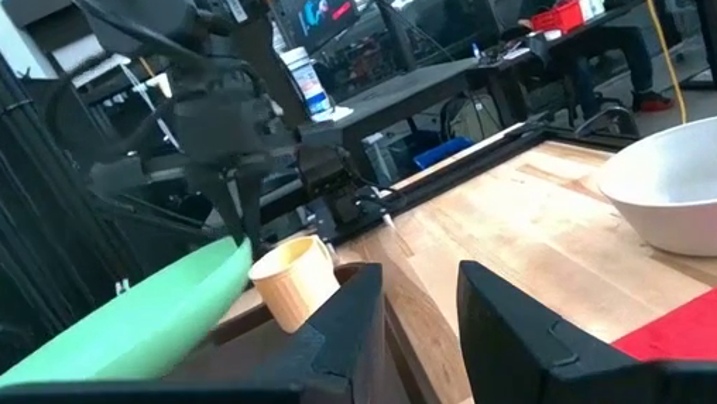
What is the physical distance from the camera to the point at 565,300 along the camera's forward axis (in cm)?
39.4

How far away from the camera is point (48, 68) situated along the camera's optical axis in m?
3.441

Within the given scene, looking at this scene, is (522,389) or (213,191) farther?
(213,191)

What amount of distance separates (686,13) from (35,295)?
15.426 ft

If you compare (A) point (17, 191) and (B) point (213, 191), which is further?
(A) point (17, 191)

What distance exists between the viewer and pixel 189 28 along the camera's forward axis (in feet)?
0.980

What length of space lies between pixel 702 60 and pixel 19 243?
4692mm

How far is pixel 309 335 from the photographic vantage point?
0.069 meters

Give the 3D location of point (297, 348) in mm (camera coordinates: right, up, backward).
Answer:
(-9, -21, -65)

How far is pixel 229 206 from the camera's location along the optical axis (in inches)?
14.53

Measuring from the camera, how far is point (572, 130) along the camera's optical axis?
30.08 inches

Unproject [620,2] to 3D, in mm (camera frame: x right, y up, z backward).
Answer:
(1585, 1209, -2675)

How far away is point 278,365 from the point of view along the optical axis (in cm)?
6.2

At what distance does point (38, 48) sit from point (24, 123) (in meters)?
3.450

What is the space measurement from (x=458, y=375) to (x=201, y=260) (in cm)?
24.3

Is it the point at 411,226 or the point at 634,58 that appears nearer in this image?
the point at 411,226

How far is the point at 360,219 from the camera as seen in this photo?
794mm
